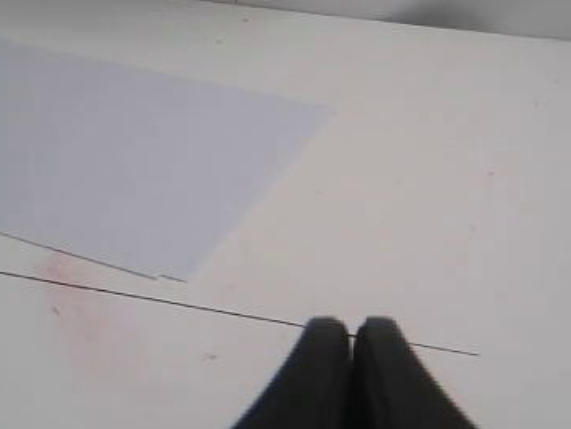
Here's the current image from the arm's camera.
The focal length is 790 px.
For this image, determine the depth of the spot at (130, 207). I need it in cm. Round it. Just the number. 47
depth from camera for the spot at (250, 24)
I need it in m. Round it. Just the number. 0.70
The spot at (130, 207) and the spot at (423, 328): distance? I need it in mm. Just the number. 188
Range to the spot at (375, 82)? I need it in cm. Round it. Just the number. 60
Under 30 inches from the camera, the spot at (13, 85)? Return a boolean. true
